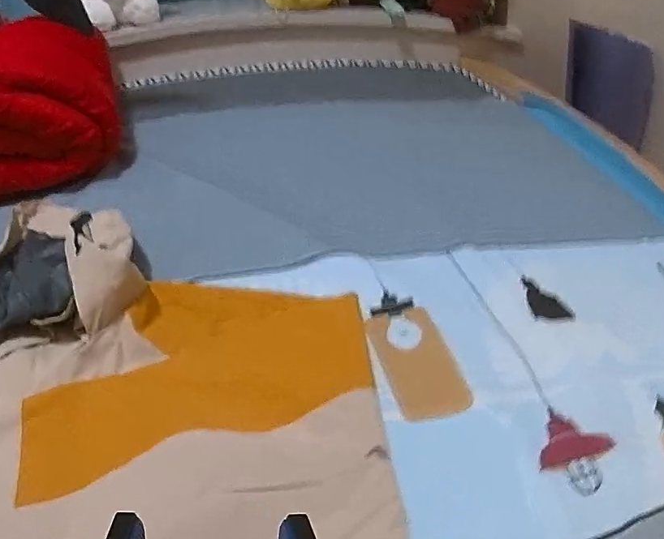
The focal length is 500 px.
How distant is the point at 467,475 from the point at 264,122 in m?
0.657

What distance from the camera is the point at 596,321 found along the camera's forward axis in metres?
0.451

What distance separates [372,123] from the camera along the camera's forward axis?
82.0 cm

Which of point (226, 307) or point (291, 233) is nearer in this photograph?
point (226, 307)

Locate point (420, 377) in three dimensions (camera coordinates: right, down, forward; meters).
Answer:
(0.070, 0.080, 0.377)

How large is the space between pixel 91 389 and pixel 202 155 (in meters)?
0.464

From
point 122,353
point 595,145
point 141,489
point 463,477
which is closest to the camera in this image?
point 141,489

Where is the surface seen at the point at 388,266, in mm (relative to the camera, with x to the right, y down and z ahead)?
(55, -4, 487)

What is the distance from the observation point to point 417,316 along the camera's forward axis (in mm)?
433

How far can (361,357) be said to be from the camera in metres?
0.353

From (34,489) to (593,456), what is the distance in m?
0.399

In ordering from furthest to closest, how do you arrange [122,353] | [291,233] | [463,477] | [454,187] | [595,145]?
[595,145] → [454,187] → [291,233] → [122,353] → [463,477]

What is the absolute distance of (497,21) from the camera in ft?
3.762

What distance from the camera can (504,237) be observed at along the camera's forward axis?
1.814ft

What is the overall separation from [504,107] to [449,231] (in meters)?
0.577

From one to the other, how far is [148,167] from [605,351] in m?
0.609

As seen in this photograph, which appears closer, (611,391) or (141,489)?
(141,489)

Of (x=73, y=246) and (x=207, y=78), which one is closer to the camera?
(x=73, y=246)

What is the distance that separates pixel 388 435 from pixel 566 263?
0.326 metres

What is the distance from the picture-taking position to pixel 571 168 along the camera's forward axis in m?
0.751

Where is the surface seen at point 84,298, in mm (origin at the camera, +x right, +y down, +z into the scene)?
(-186, 17, 345)

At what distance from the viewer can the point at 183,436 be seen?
0.278 meters

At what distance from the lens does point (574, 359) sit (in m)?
0.406
